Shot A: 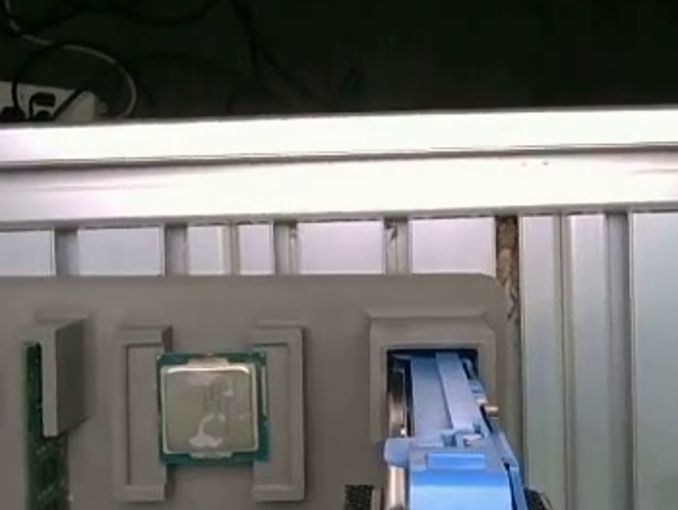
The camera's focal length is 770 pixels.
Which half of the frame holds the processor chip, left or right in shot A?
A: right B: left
B
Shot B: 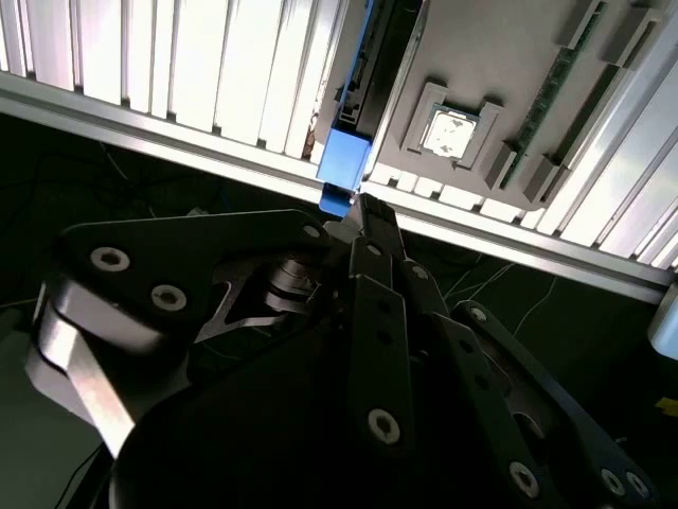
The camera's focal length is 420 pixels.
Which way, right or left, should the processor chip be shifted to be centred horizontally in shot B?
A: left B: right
A
